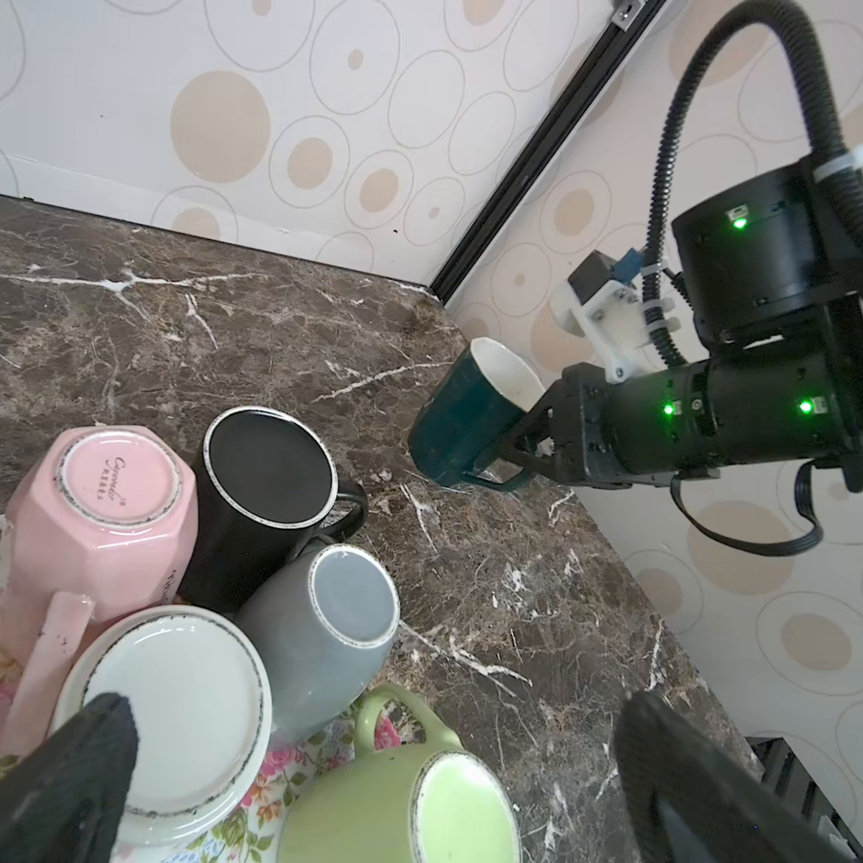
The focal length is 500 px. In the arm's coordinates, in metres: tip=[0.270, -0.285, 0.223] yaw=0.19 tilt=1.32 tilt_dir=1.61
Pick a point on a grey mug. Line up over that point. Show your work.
Grey mug: pixel (317, 620)
Spot straight below the gripper: (175, 854)
Offset right in the picture: about 0.037 m
Offset up in the picture: about 0.080 m
Picture right, in the arm's axes = (cos(yaw), sin(yaw)) = (cos(0.19), sin(0.19)) = (0.982, 0.189)
Picture up, in the arm's axes = (-sin(yaw), cos(yaw)) = (-0.189, 0.982)
Move = offset right * picture right + offset up * picture up = 0.037 * (0.982, 0.189) + 0.080 * (-0.189, 0.982) = (0.021, 0.086) m
Target = tip + move = (0.270, -0.285) + (0.021, 0.086) = (0.291, -0.199) m
Length of the move = sqrt(0.021^2 + 0.086^2) = 0.089 m
Lined up to begin with (within 0.02 m)? 0.089 >= 0.02, so no
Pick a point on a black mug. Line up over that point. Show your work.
Black mug: pixel (268, 483)
Spot straight below the gripper: (175, 854)
Offset right in the picture: about 0.004 m
Offset up in the picture: about 0.147 m
Picture right, in the arm's axes = (cos(yaw), sin(yaw)) = (cos(0.19), sin(0.19)) = (0.982, 0.189)
Picture up, in the arm's axes = (-sin(yaw), cos(yaw)) = (-0.189, 0.982)
Move = offset right * picture right + offset up * picture up = 0.004 * (0.982, 0.189) + 0.147 * (-0.189, 0.982) = (-0.024, 0.145) m
Target = tip + move = (0.270, -0.285) + (-0.024, 0.145) = (0.246, -0.140) m
Length of the move = sqrt((-0.024)^2 + 0.145^2) = 0.147 m
Lined up to begin with (within 0.02 m)? 0.147 >= 0.02, so no
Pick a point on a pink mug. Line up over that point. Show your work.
Pink mug: pixel (101, 510)
Spot straight below the gripper: (175, 854)
Offset right in the picture: about -0.064 m
Offset up in the picture: about 0.094 m
Picture right, in the arm's axes = (cos(yaw), sin(yaw)) = (cos(0.19), sin(0.19)) = (0.982, 0.189)
Picture up, in the arm's axes = (-sin(yaw), cos(yaw)) = (-0.189, 0.982)
Move = offset right * picture right + offset up * picture up = -0.064 * (0.982, 0.189) + 0.094 * (-0.189, 0.982) = (-0.081, 0.080) m
Target = tip + move = (0.270, -0.285) + (-0.081, 0.080) = (0.189, -0.205) m
Length of the move = sqrt((-0.081)^2 + 0.080^2) = 0.114 m
Lined up to begin with (within 0.02 m)? 0.114 >= 0.02, so no
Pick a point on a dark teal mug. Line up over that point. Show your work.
Dark teal mug: pixel (489, 391)
Spot straight below the gripper: (175, 854)
Offset right in the picture: about 0.145 m
Offset up in the picture: about 0.259 m
Picture right, in the arm's axes = (cos(yaw), sin(yaw)) = (cos(0.19), sin(0.19)) = (0.982, 0.189)
Picture up, in the arm's axes = (-sin(yaw), cos(yaw)) = (-0.189, 0.982)
Move = offset right * picture right + offset up * picture up = 0.145 * (0.982, 0.189) + 0.259 * (-0.189, 0.982) = (0.093, 0.282) m
Target = tip + move = (0.270, -0.285) + (0.093, 0.282) = (0.363, -0.003) m
Length of the move = sqrt(0.093^2 + 0.282^2) = 0.297 m
Lined up to begin with (within 0.02 m)? 0.297 >= 0.02, so no
